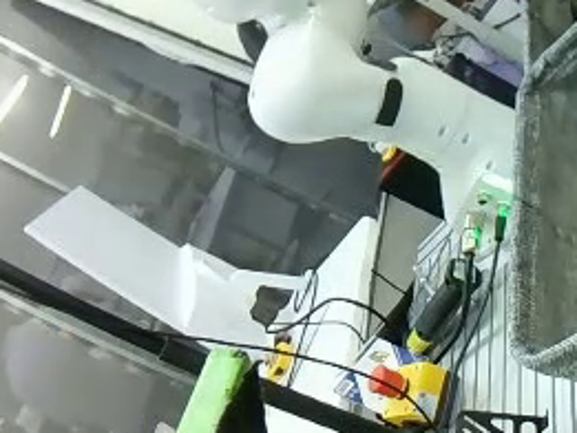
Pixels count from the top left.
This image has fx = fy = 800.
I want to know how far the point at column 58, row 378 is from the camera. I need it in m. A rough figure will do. The camera is 3.55 m from the point at column 58, row 378.
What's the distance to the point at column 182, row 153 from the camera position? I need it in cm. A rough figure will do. 440 cm.
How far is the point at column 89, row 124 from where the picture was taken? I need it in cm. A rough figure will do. I'd estimate 420 cm.
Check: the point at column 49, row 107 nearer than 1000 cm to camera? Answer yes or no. yes
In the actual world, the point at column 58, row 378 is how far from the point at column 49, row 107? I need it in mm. That's roughly 1427 mm.
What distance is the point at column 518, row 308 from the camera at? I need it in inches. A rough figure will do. Somewhere near 17 in.
